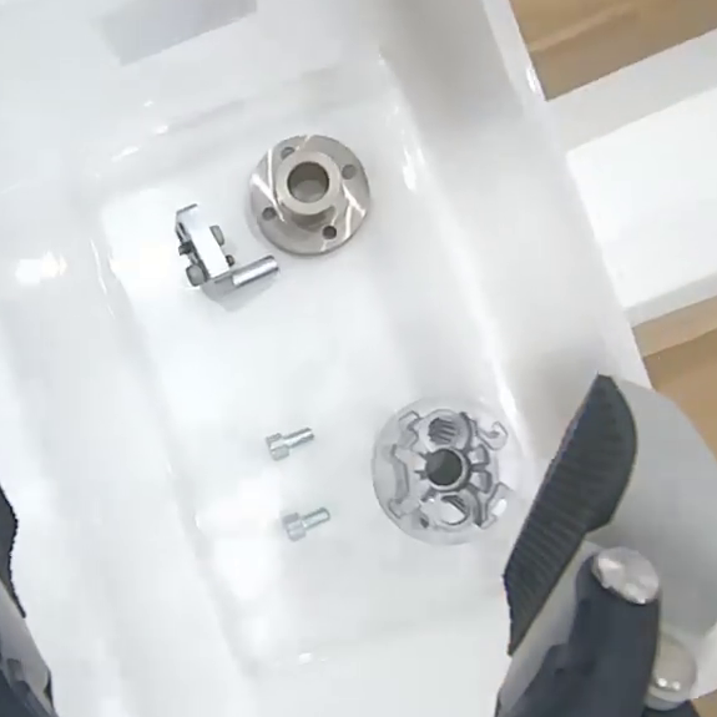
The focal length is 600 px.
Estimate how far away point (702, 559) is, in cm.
7.9
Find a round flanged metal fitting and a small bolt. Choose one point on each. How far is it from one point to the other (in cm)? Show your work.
Round flanged metal fitting: pixel (311, 187), depth ≈ 28.1 cm
Small bolt: pixel (299, 525), depth ≈ 28.7 cm
Gap in the image plane ≈ 16.0 cm
Depth gap = 28.7 − 28.1 = 0.6 cm
Total distance = √(gap in the image plane² + depth gap²) = √(16.0² + 0.6²) = 16.0 cm
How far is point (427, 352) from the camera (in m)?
0.287
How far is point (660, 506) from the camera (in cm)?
8.1
